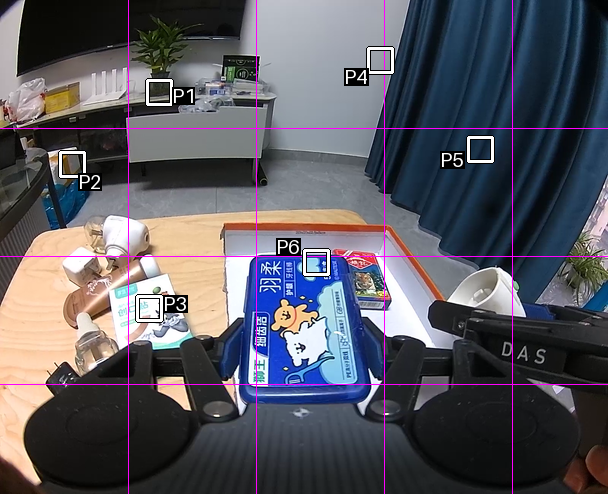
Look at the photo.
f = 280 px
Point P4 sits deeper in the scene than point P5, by 0.39 meters.
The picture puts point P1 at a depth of 1.03 meters.
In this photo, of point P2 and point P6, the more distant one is point P2.
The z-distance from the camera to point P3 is 0.23 meters.
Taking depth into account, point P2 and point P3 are 1.20 meters apart.
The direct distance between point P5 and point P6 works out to 1.16 meters.
